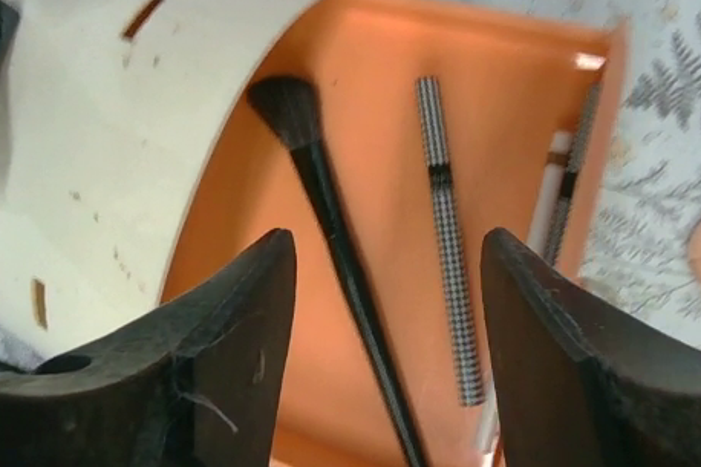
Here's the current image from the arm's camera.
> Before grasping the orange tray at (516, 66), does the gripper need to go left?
No.
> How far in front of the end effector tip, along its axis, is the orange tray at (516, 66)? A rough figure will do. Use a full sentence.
Depth-wise, along the approach, the orange tray at (516, 66) lies in front of the fingers by 12 cm.
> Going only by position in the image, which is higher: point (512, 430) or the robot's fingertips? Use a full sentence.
In the image, the robot's fingertips appear higher than point (512, 430).
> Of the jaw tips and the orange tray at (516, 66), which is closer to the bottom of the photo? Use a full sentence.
The jaw tips are nearer the bottom of the photo than the orange tray at (516, 66).
